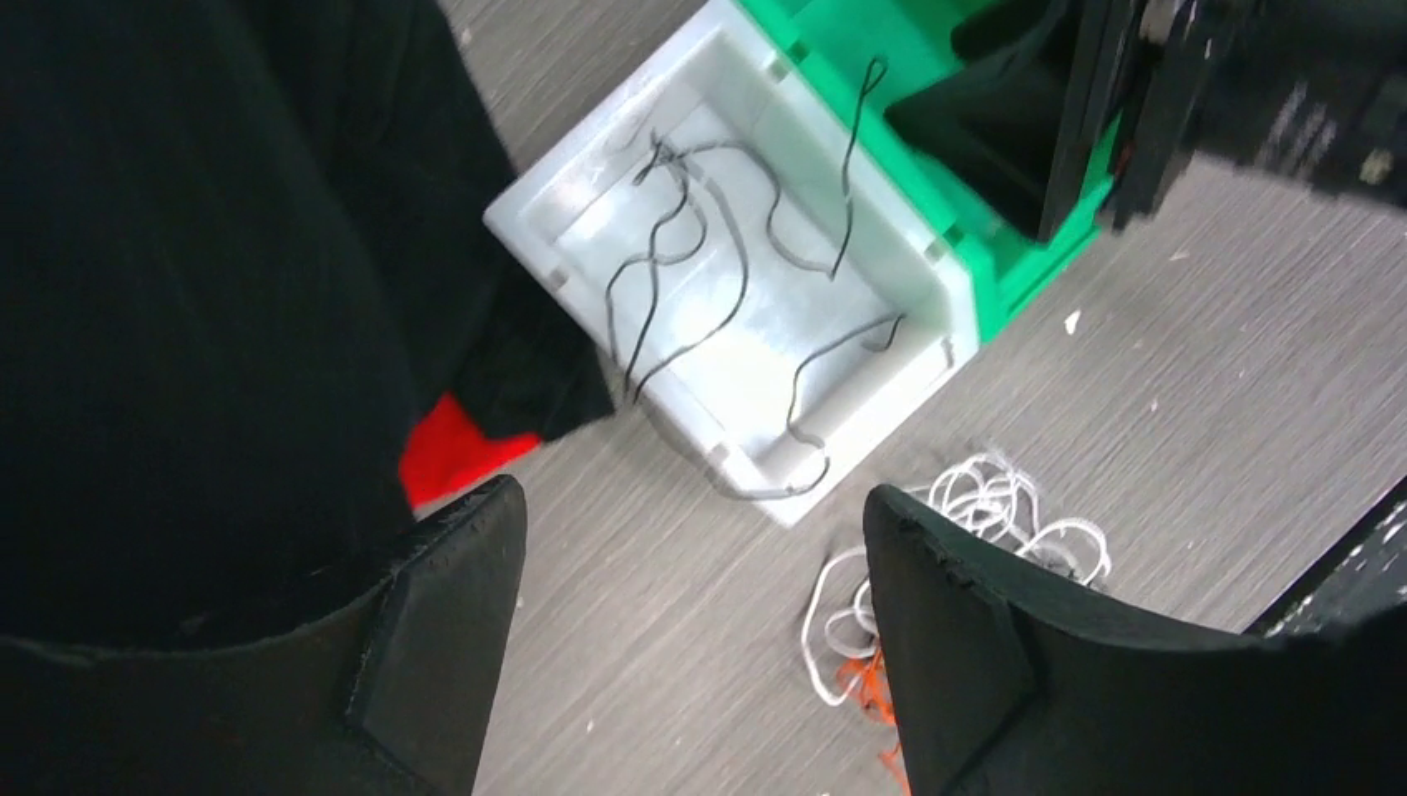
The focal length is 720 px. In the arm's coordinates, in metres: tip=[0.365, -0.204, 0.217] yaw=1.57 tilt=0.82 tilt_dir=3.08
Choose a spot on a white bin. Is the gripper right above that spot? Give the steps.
White bin: pixel (715, 90)
Spot straight below the gripper: (675, 432)
Error right in the picture ~ 0.019 m
Error up in the picture ~ 0.144 m
Picture right, in the arm's axes = (cos(yaw), sin(yaw)) = (cos(1.57), sin(1.57)) = (0.001, 1.000)
Picture up, in the arm's axes = (-sin(yaw), cos(yaw)) = (-1.000, 0.001)
Move = error right * picture right + error up * picture up = 0.019 * (0.001, 1.000) + 0.144 * (-1.000, 0.001) = (-0.144, 0.019) m
Target = tip + move = (0.365, -0.204) + (-0.144, 0.019) = (0.221, -0.185) m
Distance to move = sqrt((-0.144)**2 + 0.019**2) = 0.145 m
Lined up (within 0.02 m)? 0.145 >= 0.02, so no
